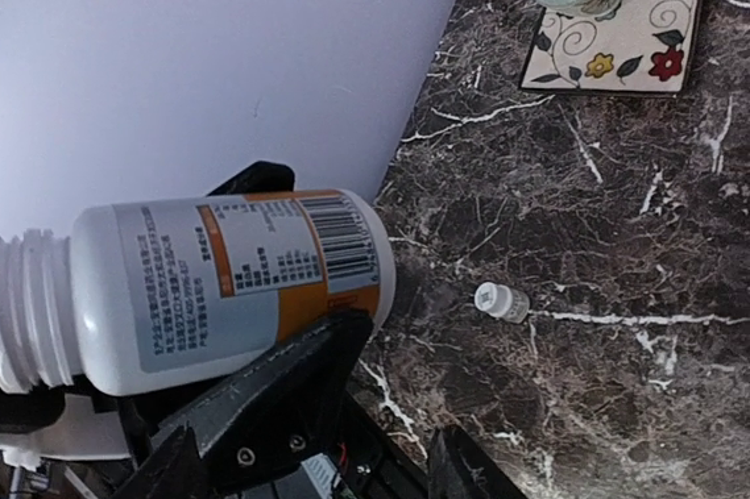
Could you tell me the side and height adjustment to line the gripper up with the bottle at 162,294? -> 3.4 cm to the left and 3.2 cm up.
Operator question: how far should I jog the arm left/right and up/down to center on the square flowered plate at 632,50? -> 30.3 cm to the right and 8.7 cm up.
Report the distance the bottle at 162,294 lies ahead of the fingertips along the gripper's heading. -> 1.5 cm.
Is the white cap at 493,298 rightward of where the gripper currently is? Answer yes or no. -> Yes.
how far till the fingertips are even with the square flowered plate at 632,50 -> 31.8 cm.
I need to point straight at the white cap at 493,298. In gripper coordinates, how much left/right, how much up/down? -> 14.7 cm to the right and 12.5 cm down.
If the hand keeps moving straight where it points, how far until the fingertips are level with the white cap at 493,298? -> 23.0 cm.
